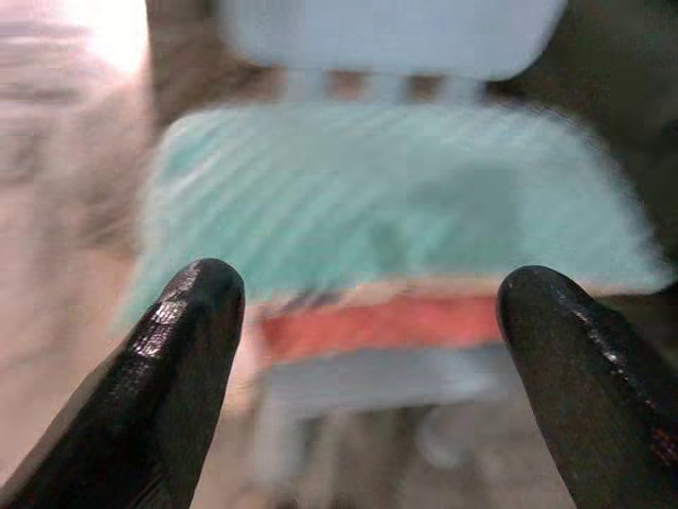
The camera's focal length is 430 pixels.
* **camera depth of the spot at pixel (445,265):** 32.1 cm.
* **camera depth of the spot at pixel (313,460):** 64.7 cm.
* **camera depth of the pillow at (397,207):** 32.1 cm.
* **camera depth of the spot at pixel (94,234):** 84.6 cm.
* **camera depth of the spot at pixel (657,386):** 6.1 cm.
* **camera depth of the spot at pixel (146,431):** 5.7 cm.
